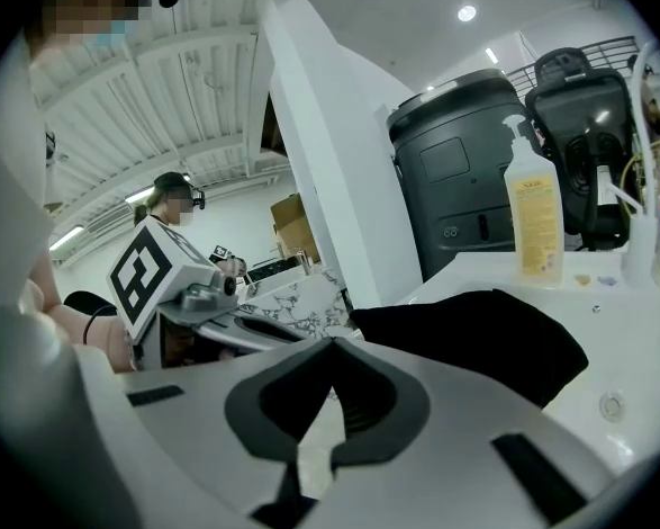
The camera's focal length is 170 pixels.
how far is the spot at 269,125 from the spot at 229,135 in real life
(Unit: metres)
0.68
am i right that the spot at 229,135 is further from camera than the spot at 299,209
Yes
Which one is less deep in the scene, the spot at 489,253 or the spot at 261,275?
spot at 489,253
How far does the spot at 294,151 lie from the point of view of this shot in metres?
1.34
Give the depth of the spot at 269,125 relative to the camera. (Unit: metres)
1.98
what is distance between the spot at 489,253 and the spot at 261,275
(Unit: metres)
1.46
